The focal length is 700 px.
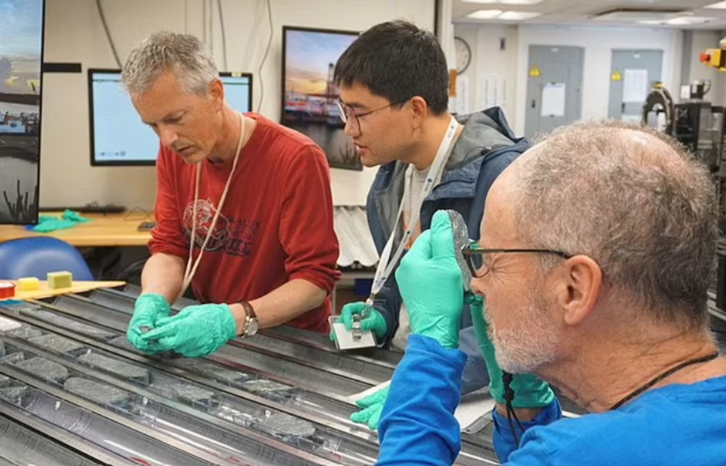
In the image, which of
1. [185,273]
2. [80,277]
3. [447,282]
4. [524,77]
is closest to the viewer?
[447,282]

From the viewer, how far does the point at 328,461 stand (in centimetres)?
108

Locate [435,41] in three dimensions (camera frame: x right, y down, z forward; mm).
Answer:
(166, -441, 1615)

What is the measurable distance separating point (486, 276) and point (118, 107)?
2.98 metres

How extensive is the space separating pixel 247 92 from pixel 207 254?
6.00ft

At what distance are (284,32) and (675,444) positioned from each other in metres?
3.23

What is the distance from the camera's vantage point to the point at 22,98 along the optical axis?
2.77m

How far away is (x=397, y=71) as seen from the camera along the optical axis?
5.09 ft

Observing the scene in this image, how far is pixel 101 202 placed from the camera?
3.71m

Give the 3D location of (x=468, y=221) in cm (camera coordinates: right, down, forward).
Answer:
(22, -2, 144)

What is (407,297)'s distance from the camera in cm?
113

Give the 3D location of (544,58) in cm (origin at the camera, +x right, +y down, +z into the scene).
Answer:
(216, -208, 834)

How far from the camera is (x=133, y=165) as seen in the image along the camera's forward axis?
11.7 feet

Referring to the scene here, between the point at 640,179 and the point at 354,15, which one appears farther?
the point at 354,15

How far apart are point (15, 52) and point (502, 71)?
6.36m

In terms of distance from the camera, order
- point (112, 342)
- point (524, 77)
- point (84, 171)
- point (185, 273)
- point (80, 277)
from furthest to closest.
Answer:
1. point (524, 77)
2. point (84, 171)
3. point (80, 277)
4. point (185, 273)
5. point (112, 342)

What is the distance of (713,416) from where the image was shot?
0.71 m

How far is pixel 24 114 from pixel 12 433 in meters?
1.94

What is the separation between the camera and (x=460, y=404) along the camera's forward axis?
130 cm

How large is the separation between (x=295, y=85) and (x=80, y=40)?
1096 millimetres

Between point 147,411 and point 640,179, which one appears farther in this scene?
point 147,411

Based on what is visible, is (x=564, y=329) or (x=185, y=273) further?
(x=185, y=273)

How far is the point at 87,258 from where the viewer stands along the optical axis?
3.36m
